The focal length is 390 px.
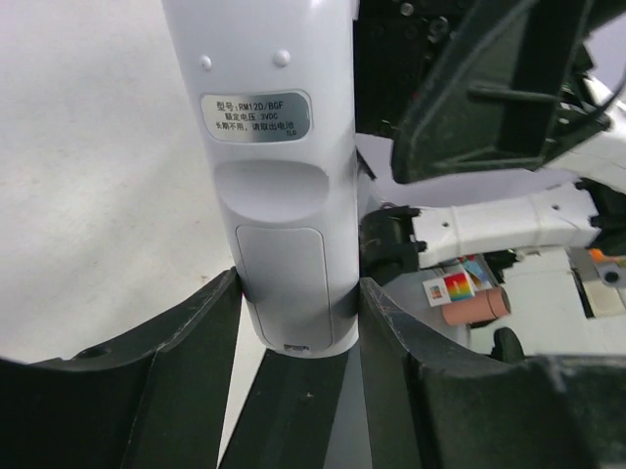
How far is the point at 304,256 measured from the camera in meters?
0.12

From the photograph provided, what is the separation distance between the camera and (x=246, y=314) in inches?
16.58

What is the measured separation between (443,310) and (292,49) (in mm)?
856

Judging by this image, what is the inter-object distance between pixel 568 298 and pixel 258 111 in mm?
2821

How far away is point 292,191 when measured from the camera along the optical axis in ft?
0.35

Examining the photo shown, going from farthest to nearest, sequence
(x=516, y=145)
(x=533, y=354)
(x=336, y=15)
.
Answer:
(x=533, y=354), (x=516, y=145), (x=336, y=15)

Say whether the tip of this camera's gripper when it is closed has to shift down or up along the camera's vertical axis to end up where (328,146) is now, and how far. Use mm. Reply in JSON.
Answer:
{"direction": "up", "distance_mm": 41}

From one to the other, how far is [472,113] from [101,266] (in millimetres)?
304

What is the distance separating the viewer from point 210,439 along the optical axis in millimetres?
105

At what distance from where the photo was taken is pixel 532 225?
423mm

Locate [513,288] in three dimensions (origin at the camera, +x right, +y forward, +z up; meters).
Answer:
(1.346, 2.545, -0.332)

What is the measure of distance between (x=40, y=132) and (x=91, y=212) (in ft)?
0.24

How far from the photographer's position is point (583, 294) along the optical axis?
2348 mm

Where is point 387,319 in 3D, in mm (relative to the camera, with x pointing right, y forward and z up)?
(19, 98, -20)

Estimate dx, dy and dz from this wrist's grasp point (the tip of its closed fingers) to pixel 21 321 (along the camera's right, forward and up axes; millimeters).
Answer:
(-194, 111, -40)

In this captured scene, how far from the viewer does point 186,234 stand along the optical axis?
391 millimetres

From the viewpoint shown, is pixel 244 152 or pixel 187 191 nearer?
pixel 244 152

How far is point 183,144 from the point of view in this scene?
425mm

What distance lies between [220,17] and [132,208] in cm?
30.9

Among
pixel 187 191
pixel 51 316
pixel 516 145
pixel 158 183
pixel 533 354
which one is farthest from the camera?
pixel 533 354

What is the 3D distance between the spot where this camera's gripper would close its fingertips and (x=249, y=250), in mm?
34

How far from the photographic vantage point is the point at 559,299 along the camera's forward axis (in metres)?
2.39

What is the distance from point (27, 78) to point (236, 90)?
0.33 metres

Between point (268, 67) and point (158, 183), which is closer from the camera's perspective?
point (268, 67)

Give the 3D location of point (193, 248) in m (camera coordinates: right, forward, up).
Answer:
(-0.120, 0.392, -0.010)

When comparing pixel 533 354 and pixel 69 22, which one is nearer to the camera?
pixel 69 22

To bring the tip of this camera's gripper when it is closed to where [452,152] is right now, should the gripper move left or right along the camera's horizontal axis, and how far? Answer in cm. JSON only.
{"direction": "right", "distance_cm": 4.7}
